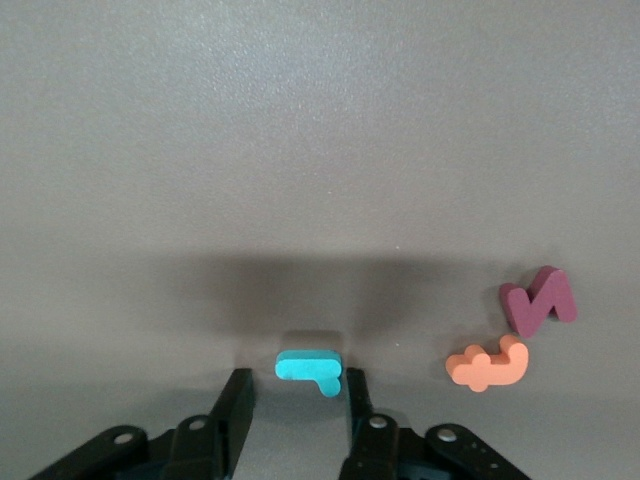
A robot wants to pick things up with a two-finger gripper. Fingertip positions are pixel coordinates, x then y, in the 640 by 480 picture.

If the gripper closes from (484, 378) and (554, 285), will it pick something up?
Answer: No

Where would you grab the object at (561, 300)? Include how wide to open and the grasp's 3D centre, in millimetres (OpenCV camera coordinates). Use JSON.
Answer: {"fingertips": [[438, 392], [575, 257]], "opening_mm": 77, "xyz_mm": [74, 34, 157]}

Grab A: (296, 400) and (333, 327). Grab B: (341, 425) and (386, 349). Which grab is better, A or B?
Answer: A

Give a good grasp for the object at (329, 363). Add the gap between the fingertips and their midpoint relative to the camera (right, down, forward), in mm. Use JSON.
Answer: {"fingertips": [[290, 400], [338, 323]], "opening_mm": 39, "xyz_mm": [-4, 48, 157]}

